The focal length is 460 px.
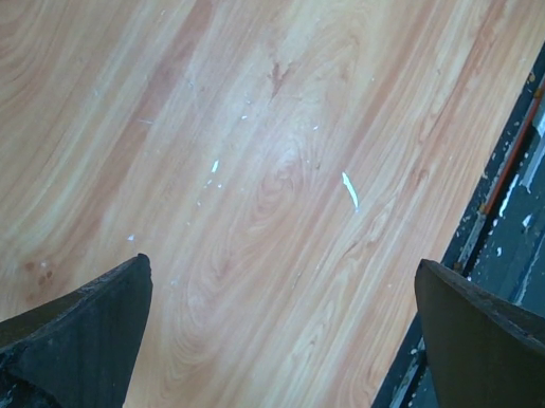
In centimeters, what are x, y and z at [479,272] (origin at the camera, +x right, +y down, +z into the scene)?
(18.8, 6.2, 40.6)

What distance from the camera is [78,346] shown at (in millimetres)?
95

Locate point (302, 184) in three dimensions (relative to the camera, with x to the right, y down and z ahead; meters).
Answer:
(0.022, -0.014, 0.330)

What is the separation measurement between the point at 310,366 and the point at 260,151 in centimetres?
16.7

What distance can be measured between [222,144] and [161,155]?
41 millimetres

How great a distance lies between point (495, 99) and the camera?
0.394m

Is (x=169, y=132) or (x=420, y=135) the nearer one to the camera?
(x=169, y=132)

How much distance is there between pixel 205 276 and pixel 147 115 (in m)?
0.110

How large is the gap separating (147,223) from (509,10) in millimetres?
351

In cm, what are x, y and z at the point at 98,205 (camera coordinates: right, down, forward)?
(-10.5, 0.1, 27.9)

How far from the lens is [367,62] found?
13.45 inches

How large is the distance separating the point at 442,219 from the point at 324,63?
0.166 m

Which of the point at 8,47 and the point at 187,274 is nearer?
the point at 8,47

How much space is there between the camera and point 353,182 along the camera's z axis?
0.347m

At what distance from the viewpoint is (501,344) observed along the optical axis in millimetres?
88

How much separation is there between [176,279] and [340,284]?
12.6cm

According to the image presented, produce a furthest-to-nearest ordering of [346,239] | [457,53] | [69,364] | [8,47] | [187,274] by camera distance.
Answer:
[457,53]
[346,239]
[187,274]
[8,47]
[69,364]

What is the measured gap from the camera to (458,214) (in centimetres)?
39.0

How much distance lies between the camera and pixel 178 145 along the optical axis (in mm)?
294

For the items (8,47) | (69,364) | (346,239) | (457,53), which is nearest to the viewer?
(69,364)

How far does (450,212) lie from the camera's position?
38.6cm

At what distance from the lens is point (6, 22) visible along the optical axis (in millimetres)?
253

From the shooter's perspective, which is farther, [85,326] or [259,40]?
[259,40]
